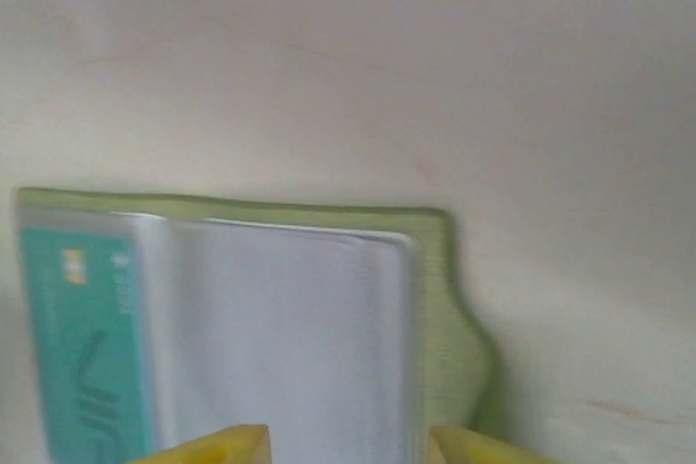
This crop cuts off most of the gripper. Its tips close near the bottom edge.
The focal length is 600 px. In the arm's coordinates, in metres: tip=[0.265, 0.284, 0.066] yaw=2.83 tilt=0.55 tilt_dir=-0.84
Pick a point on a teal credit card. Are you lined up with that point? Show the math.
Teal credit card: at (81, 274)
Going straight down, the gripper lands at: (450, 350)
Offset right in the picture: about -0.129 m
Offset up in the picture: about 0.002 m
Picture right, in the arm's axes = (cos(yaw), sin(yaw)) = (cos(2.83), sin(2.83)) = (-0.952, 0.307)
Picture up, in the arm's axes = (-sin(yaw), cos(yaw)) = (-0.307, -0.952)
Move = offset right * picture right + offset up * picture up = -0.129 * (-0.952, 0.307) + 0.002 * (-0.307, -0.952) = (0.122, -0.042) m
Target = tip + move = (0.265, 0.284) + (0.122, -0.042) = (0.387, 0.242) m
Distance to move = sqrt(0.122^2 + (-0.042)^2) = 0.129 m
Lined up (within 0.02 m)? 0.129 >= 0.02, so no
